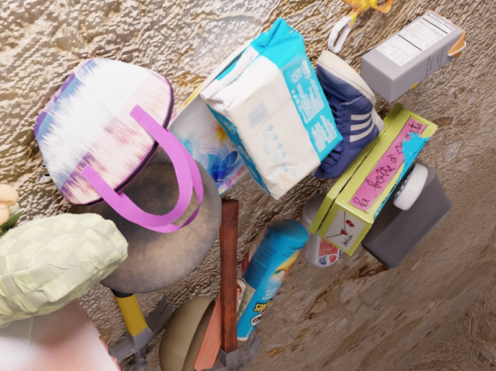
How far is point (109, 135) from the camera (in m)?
0.459
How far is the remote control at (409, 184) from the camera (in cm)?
91.8
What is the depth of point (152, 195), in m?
0.576
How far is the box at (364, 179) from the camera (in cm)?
89.0
